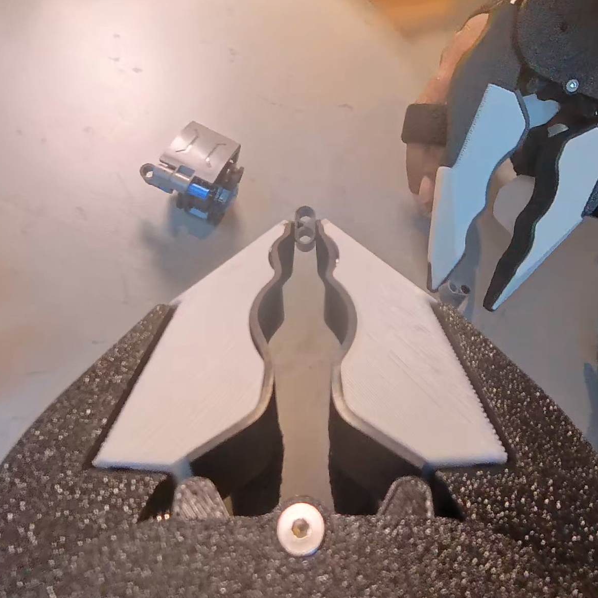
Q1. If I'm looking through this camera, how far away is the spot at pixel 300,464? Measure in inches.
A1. Estimated at 6.7 inches.

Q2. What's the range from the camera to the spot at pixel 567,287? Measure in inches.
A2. Somewhere near 11.2 inches.

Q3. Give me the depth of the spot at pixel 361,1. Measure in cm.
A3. 35.1 centimeters from the camera.

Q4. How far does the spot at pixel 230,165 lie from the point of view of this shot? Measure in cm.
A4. It's about 18.4 centimeters away.

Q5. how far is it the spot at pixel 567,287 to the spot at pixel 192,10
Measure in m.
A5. About 0.319 meters apart.

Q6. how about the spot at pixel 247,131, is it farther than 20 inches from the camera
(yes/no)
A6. No.

